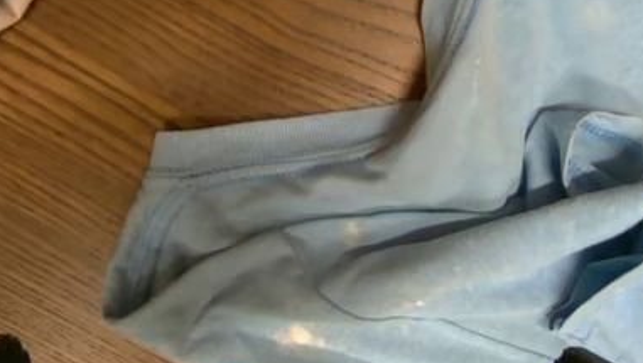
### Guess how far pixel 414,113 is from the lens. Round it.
22 centimeters

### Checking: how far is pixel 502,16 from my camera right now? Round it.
22 centimeters

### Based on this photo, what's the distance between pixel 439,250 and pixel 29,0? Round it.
18 centimeters

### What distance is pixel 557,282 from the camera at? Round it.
24 centimeters

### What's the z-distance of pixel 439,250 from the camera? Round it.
22 centimeters

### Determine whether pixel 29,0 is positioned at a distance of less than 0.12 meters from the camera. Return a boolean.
False

